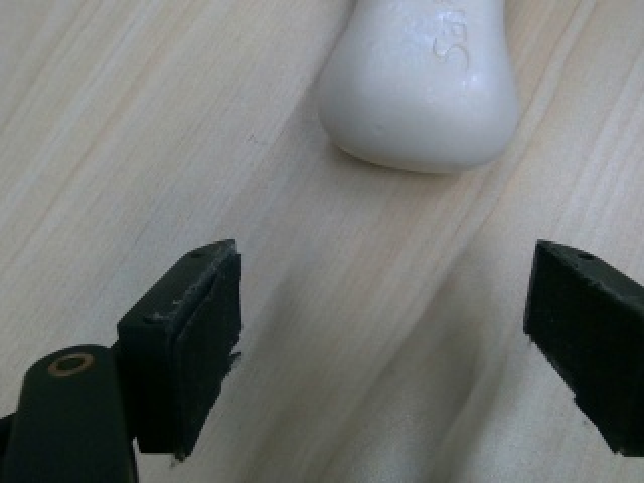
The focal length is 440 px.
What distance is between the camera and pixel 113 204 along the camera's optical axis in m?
0.132

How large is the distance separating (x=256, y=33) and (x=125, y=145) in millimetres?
54

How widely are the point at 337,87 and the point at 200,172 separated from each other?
0.164ft

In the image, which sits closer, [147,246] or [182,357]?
[182,357]

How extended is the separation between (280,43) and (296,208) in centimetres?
5.4

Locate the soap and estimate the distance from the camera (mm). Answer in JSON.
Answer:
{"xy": [421, 85], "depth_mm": 102}

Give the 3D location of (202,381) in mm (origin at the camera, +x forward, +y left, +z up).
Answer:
(76, 20, -24)

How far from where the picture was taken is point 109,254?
13.0cm

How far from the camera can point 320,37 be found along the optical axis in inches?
5.46

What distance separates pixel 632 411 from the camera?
0.214ft

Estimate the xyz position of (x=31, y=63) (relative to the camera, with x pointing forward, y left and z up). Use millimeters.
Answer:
(141, 92, 56)

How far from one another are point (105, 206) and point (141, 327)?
8.0 centimetres

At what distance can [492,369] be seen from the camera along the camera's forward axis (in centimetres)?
12.0

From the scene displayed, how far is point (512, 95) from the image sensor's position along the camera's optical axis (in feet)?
0.355

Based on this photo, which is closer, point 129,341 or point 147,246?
point 129,341

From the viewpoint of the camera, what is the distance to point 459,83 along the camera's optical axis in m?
0.102

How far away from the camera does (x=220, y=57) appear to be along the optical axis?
13.9cm

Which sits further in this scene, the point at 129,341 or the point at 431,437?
the point at 431,437
